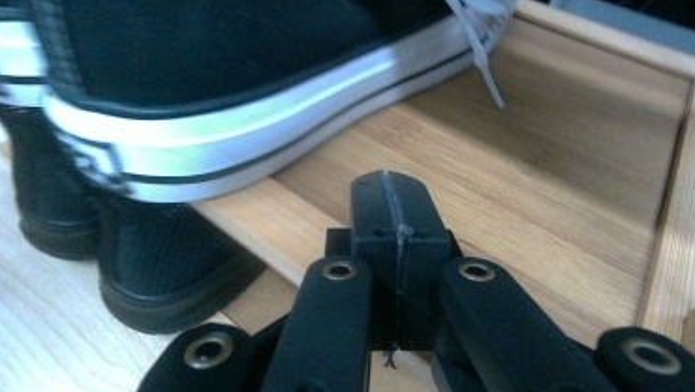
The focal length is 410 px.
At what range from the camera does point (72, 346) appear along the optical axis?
271mm

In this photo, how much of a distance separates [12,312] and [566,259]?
13.56 inches

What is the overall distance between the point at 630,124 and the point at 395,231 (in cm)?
15.6

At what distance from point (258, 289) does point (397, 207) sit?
234mm

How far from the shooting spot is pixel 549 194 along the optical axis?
5.89 inches

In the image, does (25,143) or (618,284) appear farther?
(25,143)

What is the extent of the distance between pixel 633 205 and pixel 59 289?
0.353m

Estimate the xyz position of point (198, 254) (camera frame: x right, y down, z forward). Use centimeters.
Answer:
(-9.4, 3.7, 25.6)

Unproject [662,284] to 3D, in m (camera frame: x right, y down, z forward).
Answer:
(0.096, 0.027, 0.125)

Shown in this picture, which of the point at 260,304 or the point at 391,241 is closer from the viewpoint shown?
the point at 391,241

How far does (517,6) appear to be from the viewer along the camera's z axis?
24.3cm

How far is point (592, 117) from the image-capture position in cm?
18.2

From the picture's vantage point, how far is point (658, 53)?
0.220 meters

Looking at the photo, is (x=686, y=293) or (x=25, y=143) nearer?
(x=686, y=293)

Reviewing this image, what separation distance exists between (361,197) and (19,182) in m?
0.271

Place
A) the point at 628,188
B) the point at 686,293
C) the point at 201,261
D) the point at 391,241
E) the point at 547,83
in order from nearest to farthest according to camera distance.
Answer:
the point at 391,241
the point at 686,293
the point at 628,188
the point at 547,83
the point at 201,261

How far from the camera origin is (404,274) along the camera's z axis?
0.082 metres

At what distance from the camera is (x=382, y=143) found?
0.528 feet

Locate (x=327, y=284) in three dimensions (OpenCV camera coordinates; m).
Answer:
(-0.003, 0.015, 0.071)

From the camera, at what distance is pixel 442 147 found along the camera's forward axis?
0.162 meters

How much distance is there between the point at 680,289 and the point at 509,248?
52mm

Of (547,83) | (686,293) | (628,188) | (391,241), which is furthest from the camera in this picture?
(547,83)

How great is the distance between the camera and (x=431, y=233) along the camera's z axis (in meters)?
0.083
